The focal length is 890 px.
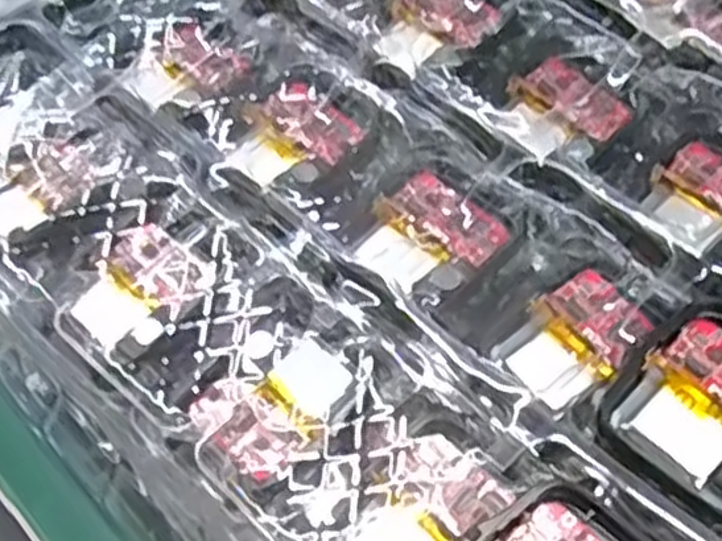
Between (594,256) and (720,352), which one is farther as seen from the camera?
(594,256)

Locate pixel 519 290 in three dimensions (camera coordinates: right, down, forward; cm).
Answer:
(3.8, 0.5, 20.9)

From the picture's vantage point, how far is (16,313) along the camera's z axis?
0.749 feet

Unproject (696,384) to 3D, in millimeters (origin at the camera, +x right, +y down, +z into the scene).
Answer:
(70, 24, 180)

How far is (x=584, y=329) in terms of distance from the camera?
0.664 feet

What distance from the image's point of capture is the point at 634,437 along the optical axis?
0.176 metres

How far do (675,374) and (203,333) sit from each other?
4.14 inches

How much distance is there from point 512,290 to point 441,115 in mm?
55

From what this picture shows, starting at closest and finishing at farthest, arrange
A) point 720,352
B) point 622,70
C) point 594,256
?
1. point 720,352
2. point 594,256
3. point 622,70

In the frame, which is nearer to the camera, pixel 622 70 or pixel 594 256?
pixel 594 256

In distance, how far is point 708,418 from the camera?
0.177 metres

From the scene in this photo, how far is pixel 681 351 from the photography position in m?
0.184

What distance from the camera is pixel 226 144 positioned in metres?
0.238

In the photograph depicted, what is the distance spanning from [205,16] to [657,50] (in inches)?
5.13

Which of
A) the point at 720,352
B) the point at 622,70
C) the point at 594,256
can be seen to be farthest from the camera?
the point at 622,70

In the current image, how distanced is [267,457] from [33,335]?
7.4 centimetres

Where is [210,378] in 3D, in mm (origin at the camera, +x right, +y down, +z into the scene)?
(-34, 24, 200)

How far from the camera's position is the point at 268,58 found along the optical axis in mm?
257

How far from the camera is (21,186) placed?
25.7 centimetres

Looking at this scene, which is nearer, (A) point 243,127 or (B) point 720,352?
(B) point 720,352

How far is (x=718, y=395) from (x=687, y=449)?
0.046ft

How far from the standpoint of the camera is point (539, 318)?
0.207 metres
